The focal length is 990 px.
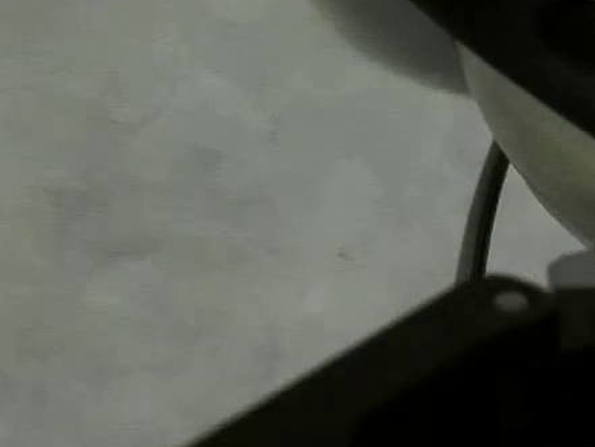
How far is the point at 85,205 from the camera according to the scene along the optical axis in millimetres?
485

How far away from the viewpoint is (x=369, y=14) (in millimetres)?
427

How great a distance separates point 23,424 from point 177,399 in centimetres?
7.9

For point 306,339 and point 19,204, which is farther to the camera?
point 306,339

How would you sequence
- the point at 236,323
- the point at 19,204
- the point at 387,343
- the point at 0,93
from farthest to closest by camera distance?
the point at 236,323
the point at 19,204
the point at 0,93
the point at 387,343

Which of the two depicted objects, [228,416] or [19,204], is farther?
[228,416]

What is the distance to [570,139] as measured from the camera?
251 millimetres

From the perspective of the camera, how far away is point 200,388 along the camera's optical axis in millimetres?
542

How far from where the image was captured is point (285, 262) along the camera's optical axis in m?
0.499

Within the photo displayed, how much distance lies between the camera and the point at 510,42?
0.664ft

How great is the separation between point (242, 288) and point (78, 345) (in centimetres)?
8.7

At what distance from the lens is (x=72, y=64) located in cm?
44.7

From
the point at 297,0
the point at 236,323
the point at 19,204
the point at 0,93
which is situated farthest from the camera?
the point at 236,323

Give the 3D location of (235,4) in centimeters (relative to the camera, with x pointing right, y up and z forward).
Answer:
(-2.6, 9.4, 42.7)

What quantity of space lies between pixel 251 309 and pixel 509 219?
0.449ft

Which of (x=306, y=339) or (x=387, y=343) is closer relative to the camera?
(x=387, y=343)

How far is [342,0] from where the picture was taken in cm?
42.4

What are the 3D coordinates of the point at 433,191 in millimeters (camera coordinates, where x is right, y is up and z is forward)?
(65, 15, 474)

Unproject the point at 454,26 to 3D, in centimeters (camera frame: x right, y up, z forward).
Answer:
(3.3, 4.2, 20.8)

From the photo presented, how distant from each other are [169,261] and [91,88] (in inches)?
3.74

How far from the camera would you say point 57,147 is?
1.539 ft

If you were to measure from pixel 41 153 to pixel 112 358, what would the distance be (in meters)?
0.119

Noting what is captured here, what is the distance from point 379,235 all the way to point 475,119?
7.7cm
